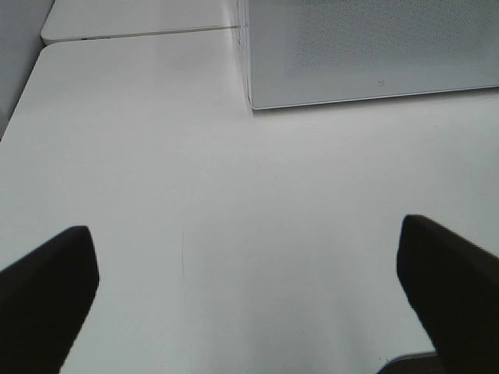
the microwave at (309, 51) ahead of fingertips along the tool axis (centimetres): 37.0
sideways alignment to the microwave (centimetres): right 7.7
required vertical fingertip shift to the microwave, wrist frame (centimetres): up 4.2
